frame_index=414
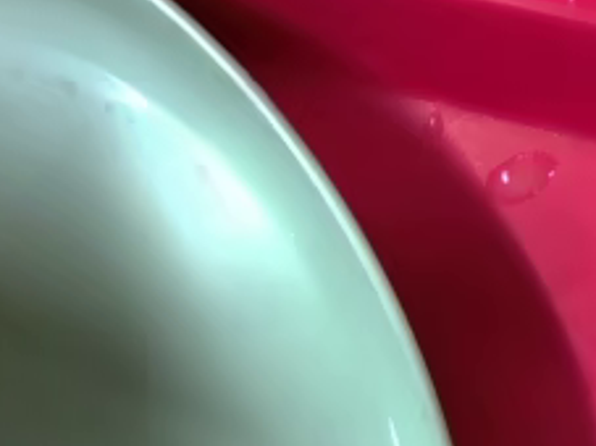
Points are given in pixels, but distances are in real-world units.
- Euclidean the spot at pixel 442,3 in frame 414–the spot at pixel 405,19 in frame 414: 0.006m
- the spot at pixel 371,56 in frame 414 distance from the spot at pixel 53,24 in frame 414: 0.044m
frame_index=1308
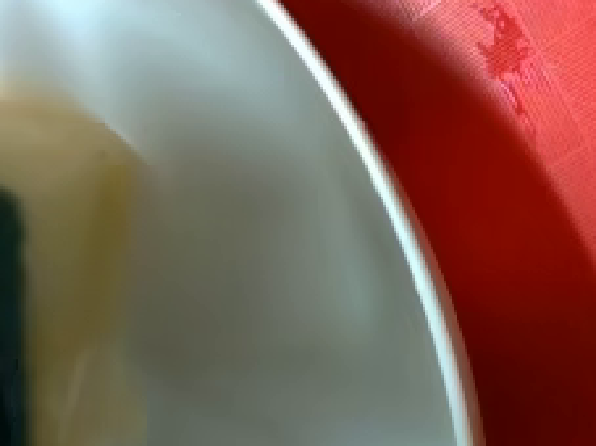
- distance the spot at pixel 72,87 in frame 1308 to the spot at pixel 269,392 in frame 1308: 0.055m
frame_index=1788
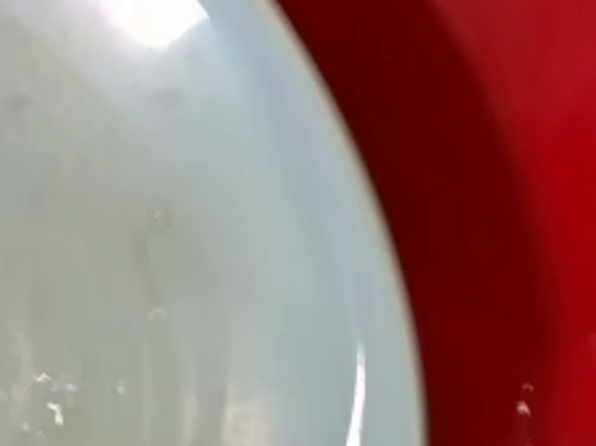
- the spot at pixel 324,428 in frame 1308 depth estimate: 0.113m
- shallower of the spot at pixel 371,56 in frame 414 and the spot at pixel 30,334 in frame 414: the spot at pixel 371,56 in frame 414
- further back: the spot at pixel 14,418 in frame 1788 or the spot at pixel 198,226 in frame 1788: the spot at pixel 14,418 in frame 1788
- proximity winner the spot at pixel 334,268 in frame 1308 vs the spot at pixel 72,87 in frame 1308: the spot at pixel 334,268 in frame 1308
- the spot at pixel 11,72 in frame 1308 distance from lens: 0.146m
